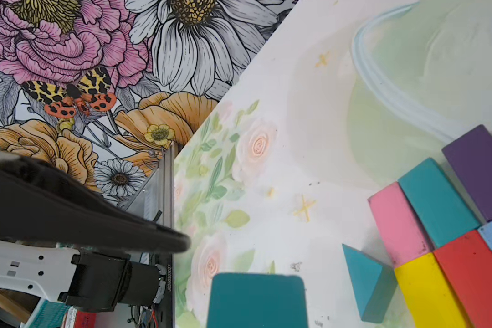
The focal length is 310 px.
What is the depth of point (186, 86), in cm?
60.8
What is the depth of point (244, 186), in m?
0.438
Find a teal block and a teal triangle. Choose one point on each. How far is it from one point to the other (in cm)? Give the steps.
Teal block: pixel (254, 317), depth ~ 8.7 cm
Teal triangle: pixel (370, 284), depth ~ 22.8 cm
Offset across the image ~ 9.2 cm
Depth offset = 22.8 - 8.7 = 14.1 cm
Straight-line distance = sqrt(offset across the image**2 + depth offset**2) = sqrt(9.2**2 + 14.1**2) = 16.8 cm
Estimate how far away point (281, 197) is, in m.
0.372
